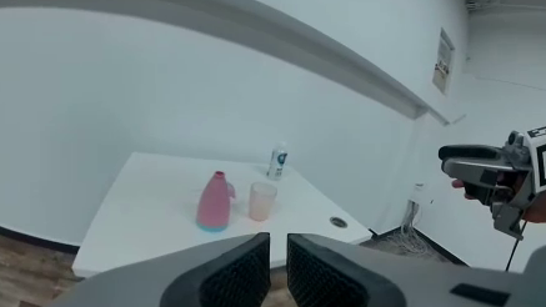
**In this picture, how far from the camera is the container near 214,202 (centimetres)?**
I'd estimate 42.8 cm.

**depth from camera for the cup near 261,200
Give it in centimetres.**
About 50.9 cm.

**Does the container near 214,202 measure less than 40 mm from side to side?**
No

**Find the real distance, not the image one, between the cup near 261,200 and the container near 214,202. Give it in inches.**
Around 5.3 in.

